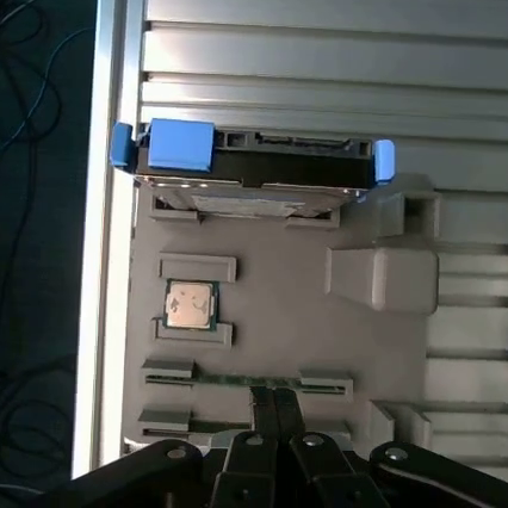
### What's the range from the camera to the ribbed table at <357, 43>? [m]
Approx. 0.360 metres

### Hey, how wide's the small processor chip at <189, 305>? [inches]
Approx. 1.4 inches

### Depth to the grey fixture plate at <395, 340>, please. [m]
Approx. 0.346 metres

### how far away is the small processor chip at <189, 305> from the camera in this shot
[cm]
Approx. 33.4 centimetres

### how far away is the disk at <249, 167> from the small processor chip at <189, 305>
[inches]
Approx. 6.4 inches

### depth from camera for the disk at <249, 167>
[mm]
Approx. 200 millimetres

